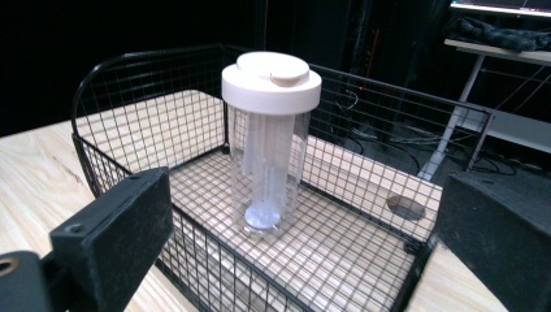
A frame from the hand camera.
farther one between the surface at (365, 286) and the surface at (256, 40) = surface at (256, 40)
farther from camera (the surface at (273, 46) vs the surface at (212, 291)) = surface at (273, 46)
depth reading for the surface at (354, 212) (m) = 0.357
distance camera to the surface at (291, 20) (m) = 1.522
